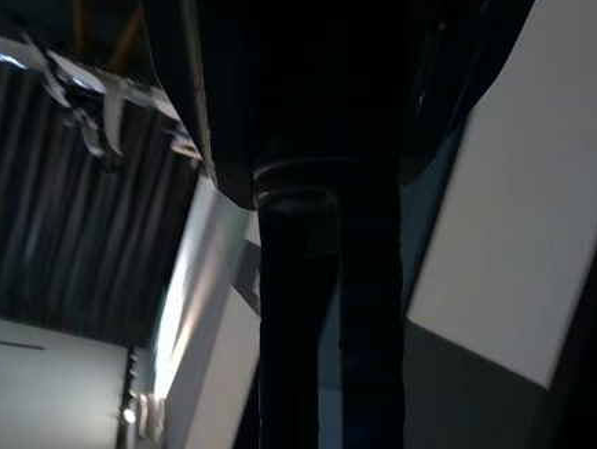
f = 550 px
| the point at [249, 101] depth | 7 cm |
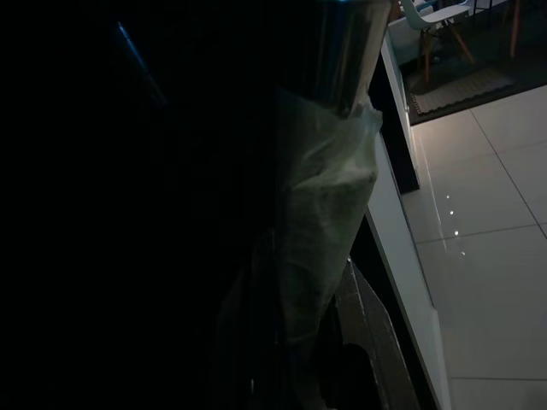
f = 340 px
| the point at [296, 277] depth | 6 cm |
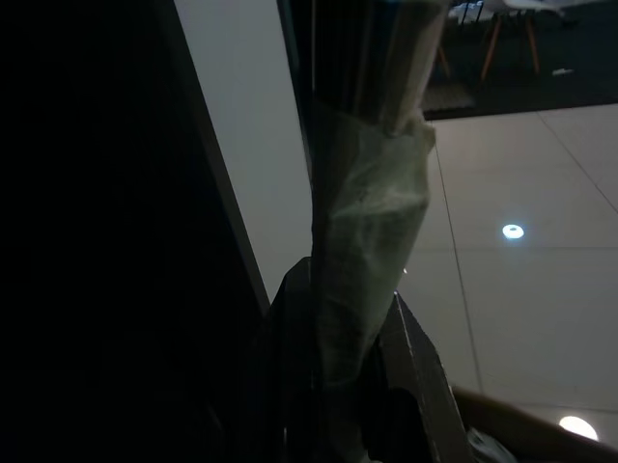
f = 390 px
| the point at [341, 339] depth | 7 cm |
